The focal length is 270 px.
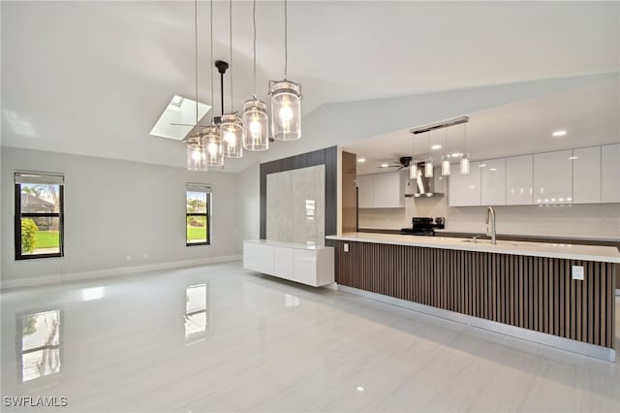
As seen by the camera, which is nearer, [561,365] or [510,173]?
[561,365]

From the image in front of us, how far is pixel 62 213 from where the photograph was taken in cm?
550

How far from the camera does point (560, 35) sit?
80.2 inches

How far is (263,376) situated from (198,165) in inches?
90.3

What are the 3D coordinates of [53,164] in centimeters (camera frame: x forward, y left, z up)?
(543, 516, 85)

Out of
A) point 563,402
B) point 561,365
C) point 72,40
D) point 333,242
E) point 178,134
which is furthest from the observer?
point 178,134

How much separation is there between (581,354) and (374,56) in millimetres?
3559

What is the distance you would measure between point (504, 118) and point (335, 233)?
2.92 metres

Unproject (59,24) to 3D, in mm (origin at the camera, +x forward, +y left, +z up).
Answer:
(2971, 2759, 2001)

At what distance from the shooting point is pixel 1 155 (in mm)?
4973

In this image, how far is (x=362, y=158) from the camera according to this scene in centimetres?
571

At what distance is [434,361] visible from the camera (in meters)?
2.44

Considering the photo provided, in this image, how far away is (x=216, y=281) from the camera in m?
5.43

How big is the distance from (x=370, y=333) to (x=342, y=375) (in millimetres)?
896

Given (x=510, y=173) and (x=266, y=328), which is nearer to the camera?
(x=266, y=328)

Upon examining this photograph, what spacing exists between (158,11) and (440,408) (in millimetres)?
4240

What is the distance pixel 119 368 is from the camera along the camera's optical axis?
2.37 m

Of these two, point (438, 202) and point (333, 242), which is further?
point (438, 202)

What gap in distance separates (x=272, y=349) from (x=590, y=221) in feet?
18.4

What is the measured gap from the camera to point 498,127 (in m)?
3.62

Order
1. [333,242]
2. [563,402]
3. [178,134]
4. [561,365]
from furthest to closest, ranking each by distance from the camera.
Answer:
[178,134]
[333,242]
[561,365]
[563,402]

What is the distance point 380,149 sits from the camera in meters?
4.98

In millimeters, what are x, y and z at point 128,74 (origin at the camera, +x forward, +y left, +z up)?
(3932, 2648, 1928)
